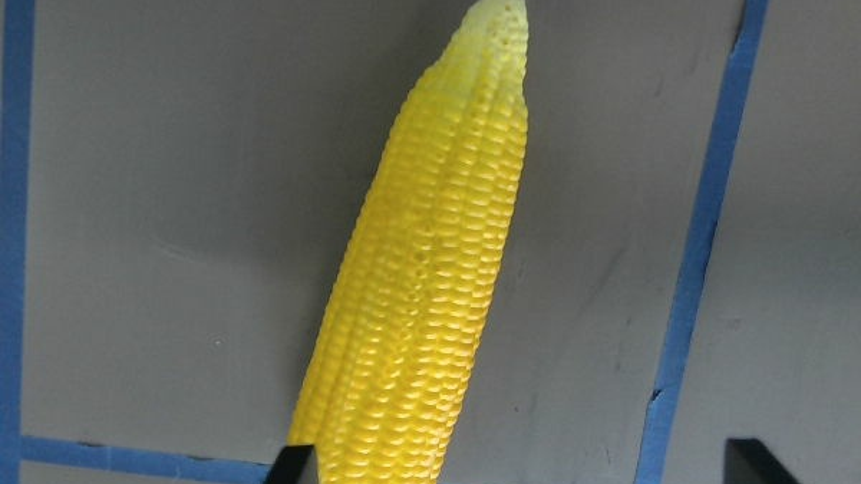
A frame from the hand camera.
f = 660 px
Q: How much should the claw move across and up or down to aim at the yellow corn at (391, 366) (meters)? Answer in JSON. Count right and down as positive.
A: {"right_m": -0.034, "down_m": -0.010}
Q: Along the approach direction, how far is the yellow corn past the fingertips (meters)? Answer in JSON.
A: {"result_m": 0.037}
